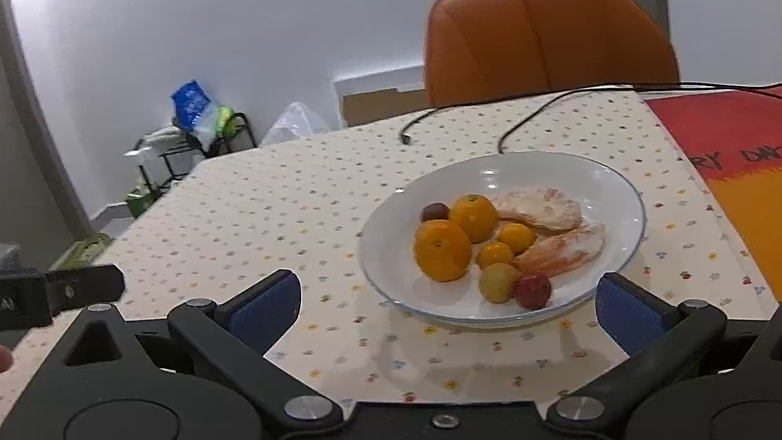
(1) To drag the white plate located at (610, 200) toward the centre of the photo, which way should it be pulled, right or left?
Solution: left
(2) If the hand sits mid-frame, which side of it, right or left, has more room to spare because of the brown round fruit located at (533, 290)?
Solution: left
